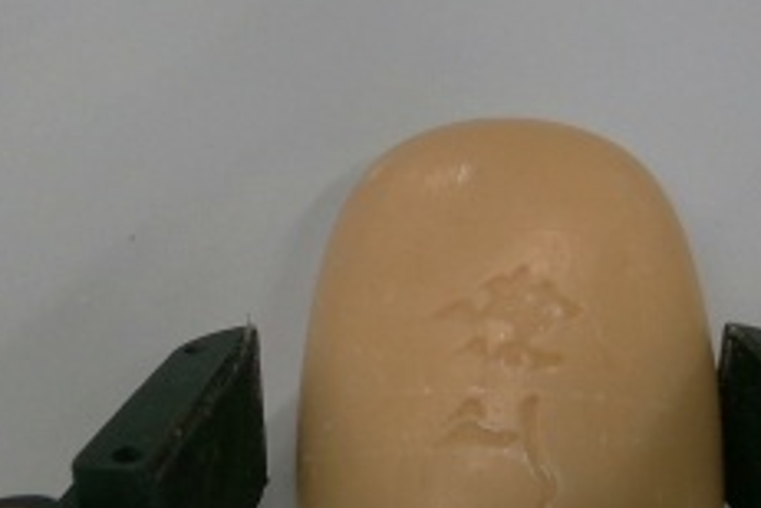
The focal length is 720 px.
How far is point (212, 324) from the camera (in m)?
0.12
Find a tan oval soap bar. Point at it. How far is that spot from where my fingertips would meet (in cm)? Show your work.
Where the fingertips would meet: at (473, 381), depth ≈ 11.4 cm
Tan oval soap bar: at (512, 440), depth ≈ 7.7 cm
Ahead = object depth − fingertip depth = 7.7 − 11.4 = -3.7 cm
Right of the fingertips ≈ 0.1 cm
Down from the fingertips ≈ 0.4 cm
Distance = √(ahead² + right² + down²) = √((-3.7)² + 0.1² + 0.4²) = 3.7 cm
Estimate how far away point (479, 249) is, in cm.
8.6
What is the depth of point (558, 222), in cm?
8.7
